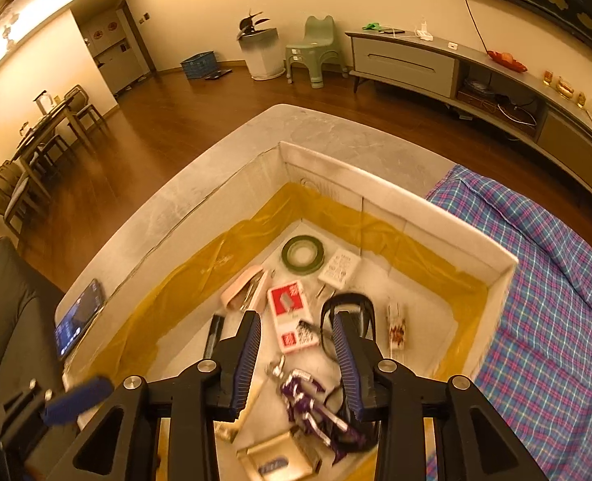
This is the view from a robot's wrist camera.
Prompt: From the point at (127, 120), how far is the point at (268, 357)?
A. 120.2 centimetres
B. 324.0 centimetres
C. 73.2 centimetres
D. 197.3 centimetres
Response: B

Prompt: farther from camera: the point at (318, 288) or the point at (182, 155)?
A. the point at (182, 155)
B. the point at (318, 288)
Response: A

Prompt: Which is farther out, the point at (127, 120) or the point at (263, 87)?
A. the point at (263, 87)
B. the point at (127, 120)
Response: B

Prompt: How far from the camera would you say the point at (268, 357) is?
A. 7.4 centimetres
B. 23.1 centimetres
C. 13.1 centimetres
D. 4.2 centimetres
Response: B

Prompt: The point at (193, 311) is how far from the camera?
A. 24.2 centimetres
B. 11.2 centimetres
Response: A

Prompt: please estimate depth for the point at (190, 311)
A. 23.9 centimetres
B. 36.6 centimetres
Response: A

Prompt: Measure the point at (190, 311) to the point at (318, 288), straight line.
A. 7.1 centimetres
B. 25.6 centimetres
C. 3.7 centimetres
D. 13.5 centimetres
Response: D

